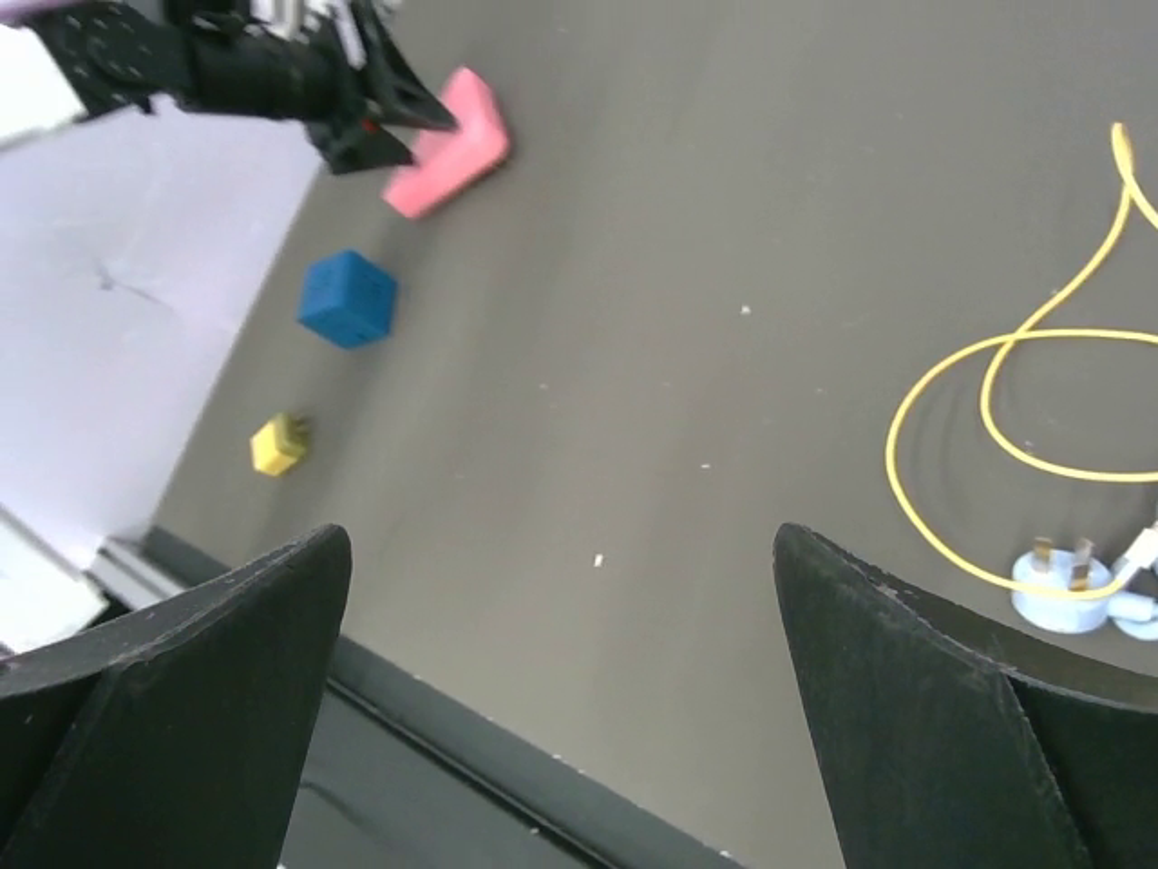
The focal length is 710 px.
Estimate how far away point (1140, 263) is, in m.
0.348
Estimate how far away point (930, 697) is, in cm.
8.5
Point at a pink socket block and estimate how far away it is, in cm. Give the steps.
Location: (447, 158)
Edge pixels: (419, 216), (491, 94)
Size in pixels = √((491 - 419)² + (216 - 94)²) = 142 px
Actual size ≈ 12.6 cm
Distance = focal length · actual size / size in pixels = 710 · 12.6 / 142 = 63.0 cm
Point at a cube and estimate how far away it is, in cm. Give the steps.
Location: (348, 294)
Edge pixels: (338, 345), (358, 253)
Size in pixels = √((358 - 338)² + (345 - 253)²) = 94 px
Actual size ≈ 8.6 cm
Distance = focal length · actual size / size in pixels = 710 · 8.6 / 94 = 65.0 cm
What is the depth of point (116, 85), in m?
0.427
